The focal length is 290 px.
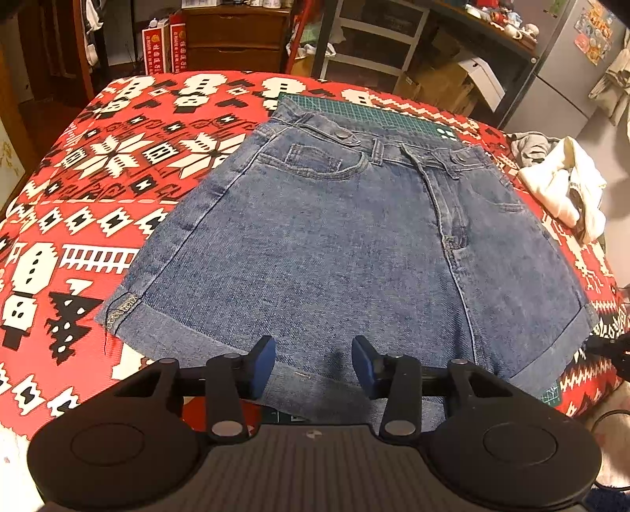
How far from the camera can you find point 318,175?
0.27m

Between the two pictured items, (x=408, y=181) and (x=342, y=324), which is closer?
(x=342, y=324)

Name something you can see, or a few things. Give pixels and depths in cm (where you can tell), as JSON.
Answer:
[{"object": "wooden cabinet", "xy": [236, 35], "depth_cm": 95.5}, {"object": "green cutting mat", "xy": [365, 112], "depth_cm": 38.5}, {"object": "red patterned cloth", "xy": [117, 166], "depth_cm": 25.2}, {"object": "crumpled white garment", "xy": [563, 184]}]

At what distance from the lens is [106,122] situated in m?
0.29

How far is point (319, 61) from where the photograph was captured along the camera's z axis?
977 millimetres

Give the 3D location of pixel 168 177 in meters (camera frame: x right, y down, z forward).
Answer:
(-0.146, -0.097, 0.255)

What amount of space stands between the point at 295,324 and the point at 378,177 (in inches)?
7.10

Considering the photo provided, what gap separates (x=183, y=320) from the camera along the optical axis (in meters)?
0.19

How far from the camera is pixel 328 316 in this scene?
0.21 m

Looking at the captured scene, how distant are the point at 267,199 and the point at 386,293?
0.13 meters

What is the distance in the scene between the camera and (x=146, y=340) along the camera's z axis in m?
0.17

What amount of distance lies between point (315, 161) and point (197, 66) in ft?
4.43

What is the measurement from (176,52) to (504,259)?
5.432 ft

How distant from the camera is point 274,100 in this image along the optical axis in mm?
362

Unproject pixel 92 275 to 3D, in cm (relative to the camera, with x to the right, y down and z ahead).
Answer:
(-18.3, 0.0, 19.1)

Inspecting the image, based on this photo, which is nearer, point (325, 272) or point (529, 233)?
point (325, 272)

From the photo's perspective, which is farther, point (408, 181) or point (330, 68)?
point (330, 68)

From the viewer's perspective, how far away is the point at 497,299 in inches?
9.58
